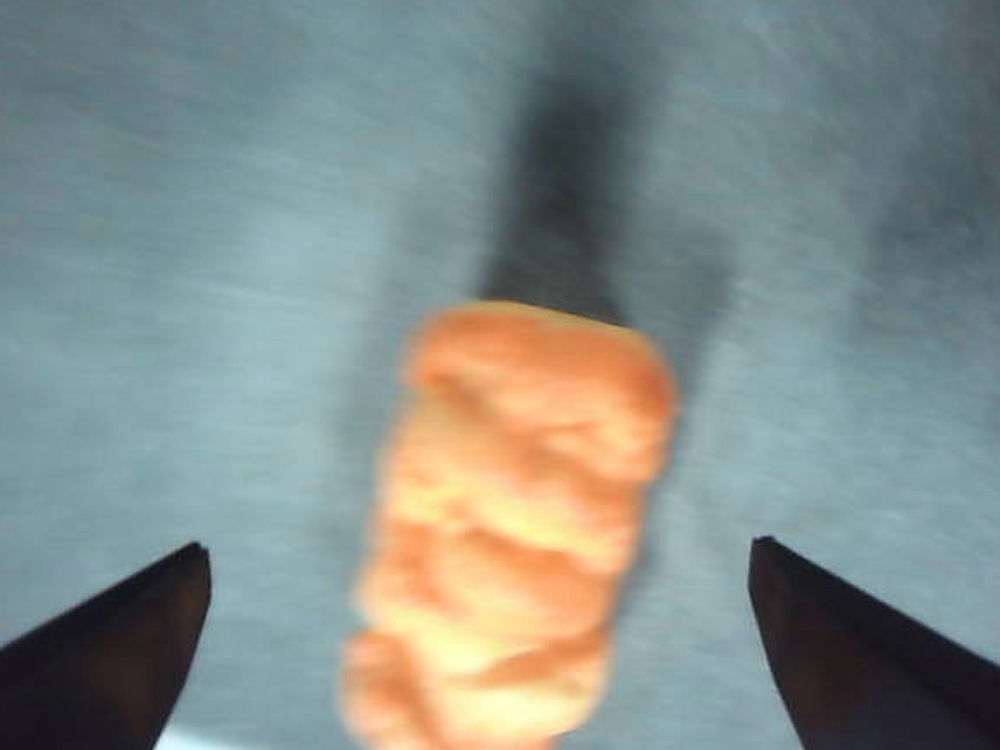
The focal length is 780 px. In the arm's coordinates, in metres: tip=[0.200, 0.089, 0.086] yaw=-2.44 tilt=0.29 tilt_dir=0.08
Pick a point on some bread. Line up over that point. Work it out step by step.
Bread: at (509, 537)
Where the gripper would land: (514, 510)
Gap right in the image ≈ 0.000 m
Gap up in the image ≈ -0.005 m
Image right, in the arm's axes = (cos(yaw), sin(yaw)) = (cos(-2.44), sin(-2.44)) = (-0.764, -0.645)
Image up, in the arm's axes = (-sin(yaw), cos(yaw)) = (0.645, -0.764)
Move = gap right · image right + gap up · image up = 0.000 · (-0.764, -0.645) + (-0.005) · (0.645, -0.764) = (-0.003, 0.004) m
New position = tip + move = (0.200, 0.089) + (-0.003, 0.004) = (0.197, 0.093) m
Length of the move = √((-0.003)² + 0.004²) = 0.005 m
Lined up before the move (within 0.02 m)? 0.005 < 0.02, so yes
